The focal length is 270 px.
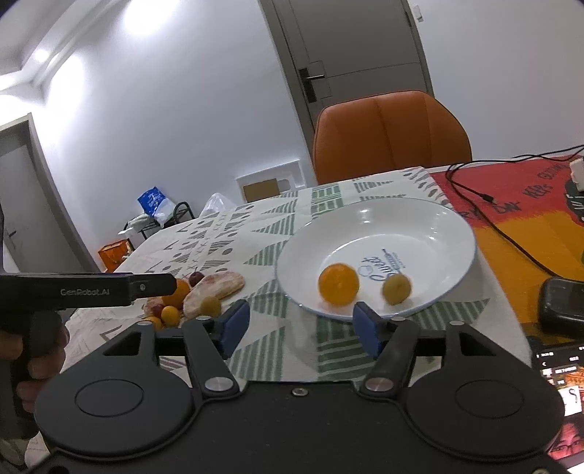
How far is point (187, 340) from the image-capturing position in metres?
0.077

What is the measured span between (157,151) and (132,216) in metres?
0.675

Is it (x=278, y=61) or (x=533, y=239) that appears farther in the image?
(x=278, y=61)

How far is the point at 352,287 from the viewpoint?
230mm

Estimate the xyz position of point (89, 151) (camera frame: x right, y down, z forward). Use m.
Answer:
(-1.883, -0.798, 1.794)

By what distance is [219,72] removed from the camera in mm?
1472

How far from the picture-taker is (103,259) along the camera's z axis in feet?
7.311

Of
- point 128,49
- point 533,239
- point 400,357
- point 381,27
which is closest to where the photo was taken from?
point 400,357

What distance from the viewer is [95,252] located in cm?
229.9

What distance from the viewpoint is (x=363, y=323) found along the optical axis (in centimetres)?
10.8

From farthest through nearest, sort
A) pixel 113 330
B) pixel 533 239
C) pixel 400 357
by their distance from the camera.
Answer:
pixel 113 330 → pixel 533 239 → pixel 400 357

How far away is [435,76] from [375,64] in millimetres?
374

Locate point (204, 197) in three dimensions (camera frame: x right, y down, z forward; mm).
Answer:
(-714, -325, 1938)

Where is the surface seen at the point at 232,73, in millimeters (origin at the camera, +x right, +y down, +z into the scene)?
(-436, -1081, 1477)

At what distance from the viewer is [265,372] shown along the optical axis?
21.1 centimetres

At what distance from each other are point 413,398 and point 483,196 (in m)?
0.398

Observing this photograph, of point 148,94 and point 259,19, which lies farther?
point 148,94

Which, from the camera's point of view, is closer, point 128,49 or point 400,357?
point 400,357

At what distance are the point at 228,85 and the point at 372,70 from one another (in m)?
0.920

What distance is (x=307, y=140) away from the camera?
1662 millimetres

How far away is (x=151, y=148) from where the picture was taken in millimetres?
1769

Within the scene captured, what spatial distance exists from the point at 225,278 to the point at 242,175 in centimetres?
160.7

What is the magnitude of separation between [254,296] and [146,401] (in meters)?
0.259
